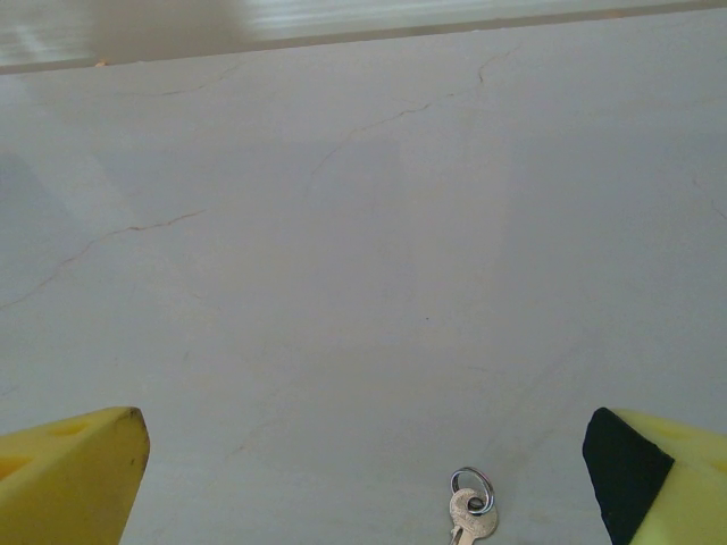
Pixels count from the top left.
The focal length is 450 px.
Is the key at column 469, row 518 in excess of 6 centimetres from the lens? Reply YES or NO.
YES.
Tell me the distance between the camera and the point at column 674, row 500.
Roughly 6.9 centimetres.
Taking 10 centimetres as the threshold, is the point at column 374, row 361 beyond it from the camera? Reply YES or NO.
YES.
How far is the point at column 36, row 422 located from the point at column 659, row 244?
Roughly 29.1 centimetres.
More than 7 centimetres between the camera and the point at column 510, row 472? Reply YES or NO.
YES.
